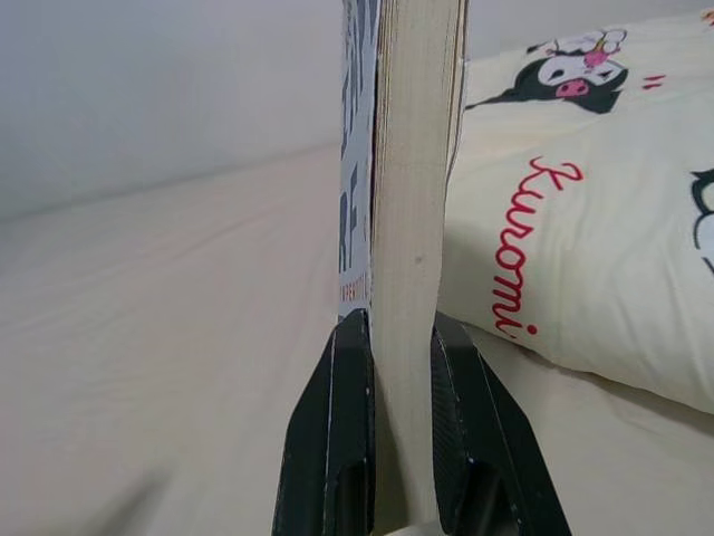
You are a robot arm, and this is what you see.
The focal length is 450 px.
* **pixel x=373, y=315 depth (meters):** 0.09
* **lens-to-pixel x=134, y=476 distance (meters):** 0.36
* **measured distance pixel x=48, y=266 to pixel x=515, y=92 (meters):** 0.85
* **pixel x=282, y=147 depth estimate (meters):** 0.93
